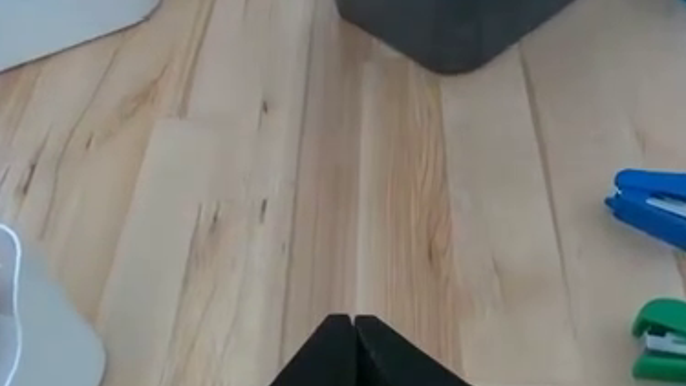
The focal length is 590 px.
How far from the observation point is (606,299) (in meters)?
0.24

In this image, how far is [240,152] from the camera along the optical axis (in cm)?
33.6

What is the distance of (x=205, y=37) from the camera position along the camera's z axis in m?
0.42

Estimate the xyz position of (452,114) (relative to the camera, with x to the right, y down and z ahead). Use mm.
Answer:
(57, -41, 323)

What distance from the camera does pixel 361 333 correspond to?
0.308 ft

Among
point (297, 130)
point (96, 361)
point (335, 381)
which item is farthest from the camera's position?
point (297, 130)

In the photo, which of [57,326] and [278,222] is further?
[278,222]

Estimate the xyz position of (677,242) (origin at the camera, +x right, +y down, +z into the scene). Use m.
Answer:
(0.135, 0.020, 0.248)

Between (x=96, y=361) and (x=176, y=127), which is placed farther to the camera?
(x=176, y=127)

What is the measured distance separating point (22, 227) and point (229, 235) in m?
0.13

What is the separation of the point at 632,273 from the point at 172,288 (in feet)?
0.67

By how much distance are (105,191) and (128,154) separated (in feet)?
0.09

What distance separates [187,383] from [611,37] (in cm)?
28.3

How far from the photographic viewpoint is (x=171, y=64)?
1.326 ft

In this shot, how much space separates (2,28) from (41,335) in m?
0.29

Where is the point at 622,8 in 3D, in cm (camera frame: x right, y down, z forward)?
(15.5, -10.2, 34.9)

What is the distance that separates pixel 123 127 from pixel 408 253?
20.9 centimetres

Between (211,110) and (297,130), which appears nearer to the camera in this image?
(297,130)

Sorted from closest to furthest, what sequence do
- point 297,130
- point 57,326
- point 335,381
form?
point 335,381 → point 57,326 → point 297,130

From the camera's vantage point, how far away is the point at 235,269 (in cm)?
28.5

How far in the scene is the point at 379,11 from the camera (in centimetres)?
34.5

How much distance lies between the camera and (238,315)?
269 millimetres

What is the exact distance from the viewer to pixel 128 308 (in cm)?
28.3
